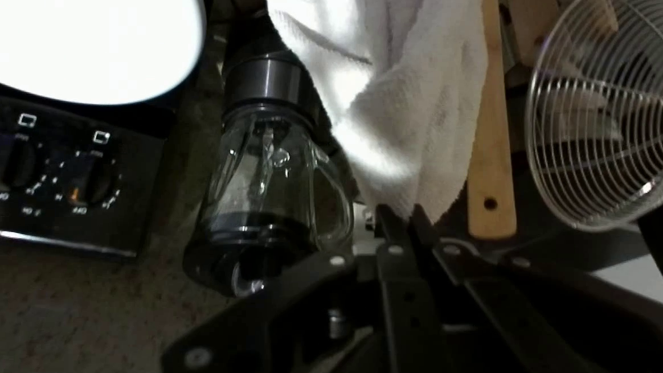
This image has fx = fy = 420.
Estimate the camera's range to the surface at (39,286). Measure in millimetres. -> Estimated at 473 millimetres.
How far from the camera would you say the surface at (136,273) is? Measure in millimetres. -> Maybe 513 millimetres.
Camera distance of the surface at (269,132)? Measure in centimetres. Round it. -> Close to 48 centimetres.
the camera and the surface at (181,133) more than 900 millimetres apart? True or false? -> false
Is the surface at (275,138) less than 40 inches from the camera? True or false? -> true
